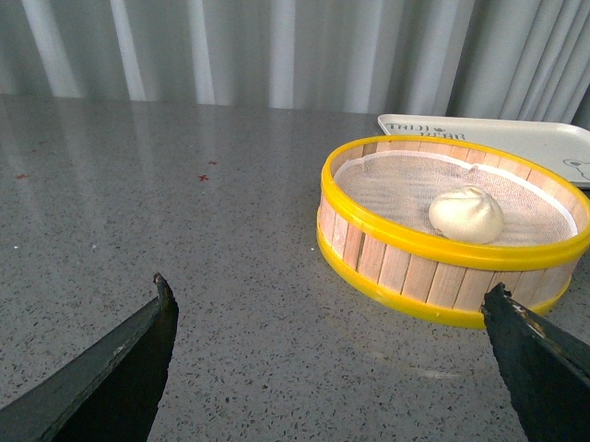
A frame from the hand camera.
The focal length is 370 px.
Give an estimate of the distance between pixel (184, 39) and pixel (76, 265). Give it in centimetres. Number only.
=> 54.0
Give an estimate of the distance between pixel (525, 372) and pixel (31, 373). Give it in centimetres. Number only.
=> 24.9
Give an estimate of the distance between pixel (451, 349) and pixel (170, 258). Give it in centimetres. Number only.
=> 22.6
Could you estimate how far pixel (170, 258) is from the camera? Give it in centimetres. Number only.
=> 31.0
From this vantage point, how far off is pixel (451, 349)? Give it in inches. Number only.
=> 9.5
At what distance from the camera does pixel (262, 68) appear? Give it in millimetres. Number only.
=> 710
